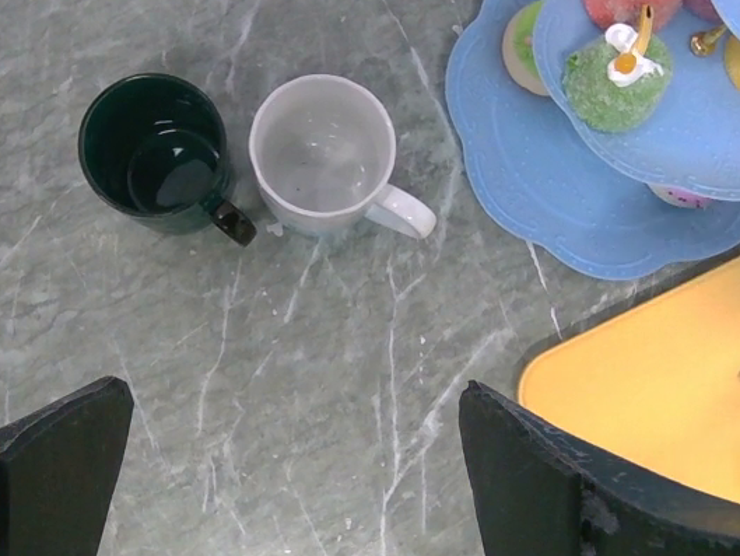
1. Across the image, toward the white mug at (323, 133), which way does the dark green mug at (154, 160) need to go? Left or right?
Right
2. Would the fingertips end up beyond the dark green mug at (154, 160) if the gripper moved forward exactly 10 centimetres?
No
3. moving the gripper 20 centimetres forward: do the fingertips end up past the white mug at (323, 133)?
No
